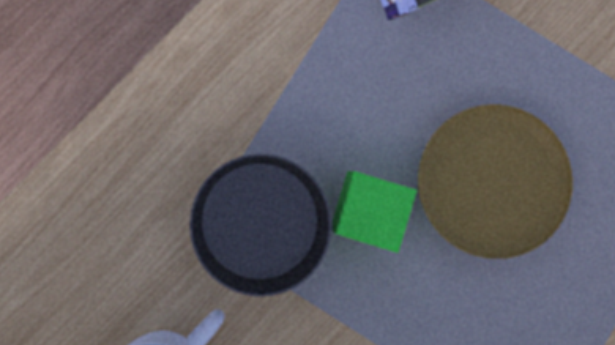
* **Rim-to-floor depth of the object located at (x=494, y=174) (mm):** 11 mm
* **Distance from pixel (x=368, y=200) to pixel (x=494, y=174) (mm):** 127 mm
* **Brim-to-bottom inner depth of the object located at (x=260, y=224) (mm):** 57 mm
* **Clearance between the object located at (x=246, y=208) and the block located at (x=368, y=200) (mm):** 4 mm
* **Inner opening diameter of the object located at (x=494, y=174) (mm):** 129 mm
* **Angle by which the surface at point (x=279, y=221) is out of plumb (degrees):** 90°
